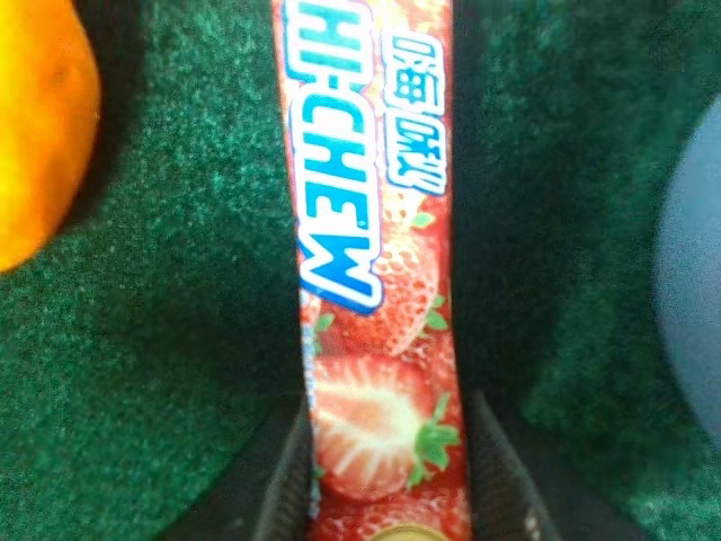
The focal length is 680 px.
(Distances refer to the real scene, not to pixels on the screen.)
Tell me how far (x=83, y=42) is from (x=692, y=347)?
11.9 cm

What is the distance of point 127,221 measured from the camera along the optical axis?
0.438ft

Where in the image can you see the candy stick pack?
(377, 283)

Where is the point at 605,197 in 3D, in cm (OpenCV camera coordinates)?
(4.5, -1.3, 12.6)

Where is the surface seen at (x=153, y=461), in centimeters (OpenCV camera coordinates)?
(-4.0, 3.8, 13.4)

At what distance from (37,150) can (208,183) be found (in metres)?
0.031

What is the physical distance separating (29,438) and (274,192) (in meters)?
0.068

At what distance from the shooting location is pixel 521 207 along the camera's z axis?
12.7 centimetres

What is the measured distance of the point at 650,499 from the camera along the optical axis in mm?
126

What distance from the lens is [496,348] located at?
12.8cm

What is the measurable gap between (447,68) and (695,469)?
0.277ft

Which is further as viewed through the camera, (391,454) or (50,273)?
(50,273)

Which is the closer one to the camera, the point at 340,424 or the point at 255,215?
the point at 340,424

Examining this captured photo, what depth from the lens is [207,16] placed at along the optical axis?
0.131 metres

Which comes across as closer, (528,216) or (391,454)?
(391,454)

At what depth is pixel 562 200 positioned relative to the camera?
0.127 metres

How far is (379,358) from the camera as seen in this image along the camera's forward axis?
107 mm

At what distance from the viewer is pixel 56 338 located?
13.5cm
